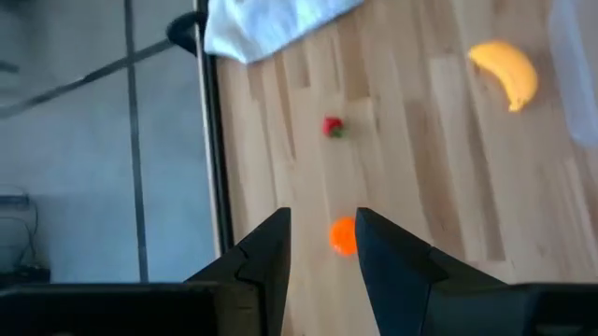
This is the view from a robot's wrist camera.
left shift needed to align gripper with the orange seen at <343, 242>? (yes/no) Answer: No
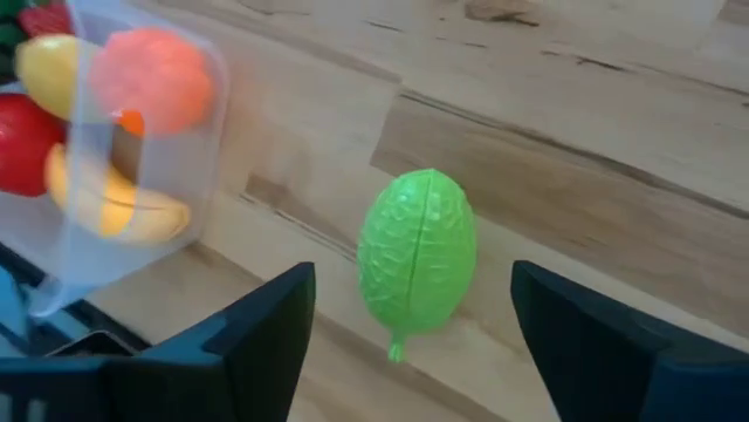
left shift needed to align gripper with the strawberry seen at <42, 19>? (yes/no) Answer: Yes
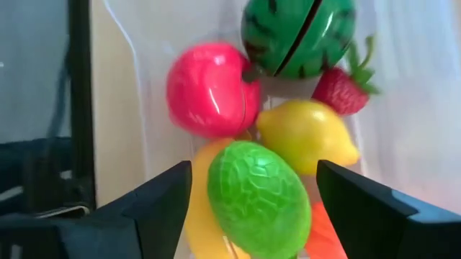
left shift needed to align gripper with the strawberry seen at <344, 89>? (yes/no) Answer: No
